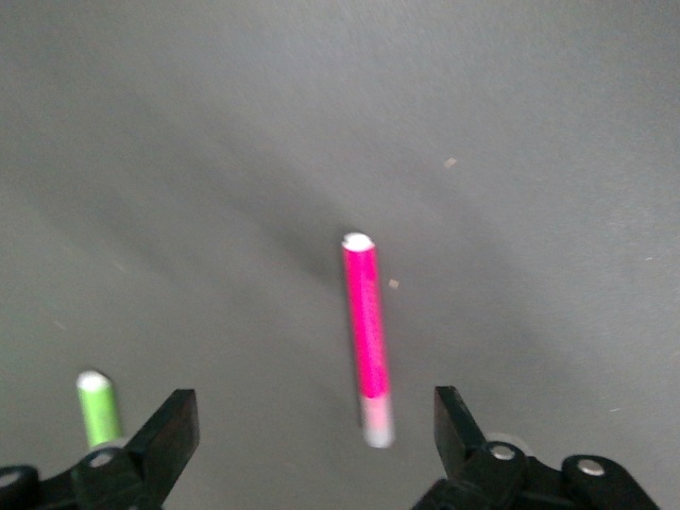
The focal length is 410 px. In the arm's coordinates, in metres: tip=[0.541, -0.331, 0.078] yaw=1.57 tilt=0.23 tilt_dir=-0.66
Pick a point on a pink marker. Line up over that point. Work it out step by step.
Pink marker: at (357, 244)
Spot straight below the gripper: (346, 324)
Gap right in the image ≈ 0.008 m
Gap up in the image ≈ 0.052 m
Image right, in the arm's axes = (cos(yaw), sin(yaw)) = (cos(1.57), sin(1.57)) = (0.001, 1.000)
Image up, in the arm's axes = (-sin(yaw), cos(yaw)) = (-1.000, 0.001)
Move = gap right × image right + gap up × image up = 0.008 × (0.001, 1.000) + 0.052 × (-1.000, 0.001) = (-0.052, 0.008) m
New position = tip + move = (0.541, -0.331) + (-0.052, 0.008) = (0.489, -0.323) m
Distance to move = √((-0.052)² + 0.008²) = 0.053 m
Already lined up (within 0.02 m)? 0.053 ≥ 0.02, so no
